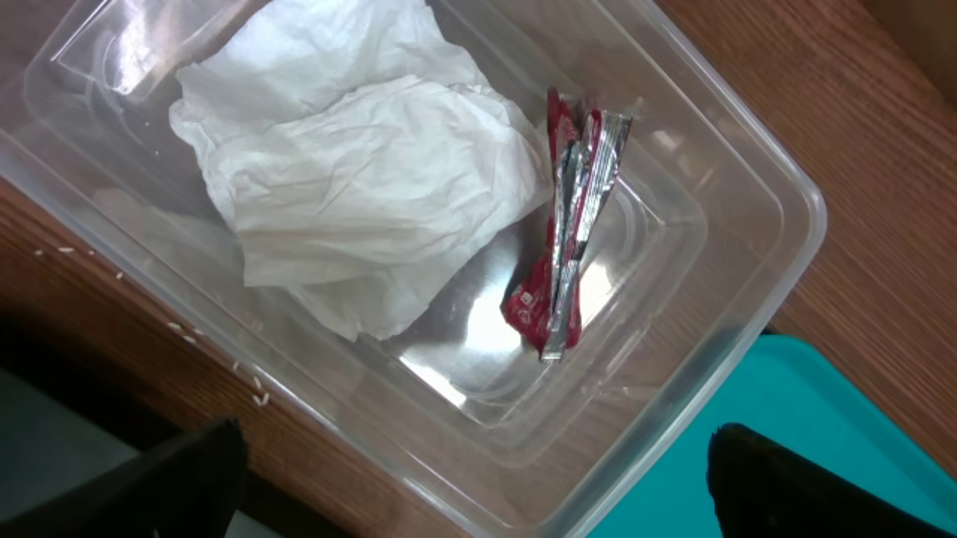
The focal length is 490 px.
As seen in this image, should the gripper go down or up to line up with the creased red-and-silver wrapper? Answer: Up
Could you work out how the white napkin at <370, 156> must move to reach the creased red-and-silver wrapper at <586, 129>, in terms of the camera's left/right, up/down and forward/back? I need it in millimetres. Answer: Right: 94 millimeters / up: 5 millimeters / back: 26 millimeters
